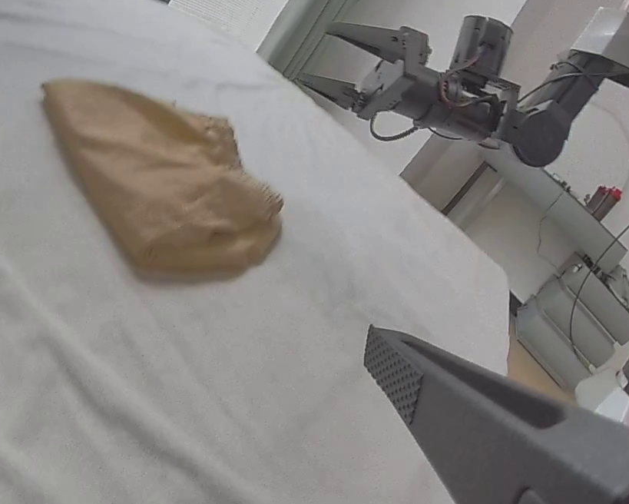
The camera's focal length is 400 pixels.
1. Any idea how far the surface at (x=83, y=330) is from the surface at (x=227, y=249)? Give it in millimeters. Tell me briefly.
About 171 millimeters, straight-line.
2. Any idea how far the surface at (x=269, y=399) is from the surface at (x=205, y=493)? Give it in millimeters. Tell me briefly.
About 100 millimeters, straight-line.
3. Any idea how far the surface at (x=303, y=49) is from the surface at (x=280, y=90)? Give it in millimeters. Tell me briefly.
About 949 millimeters, straight-line.
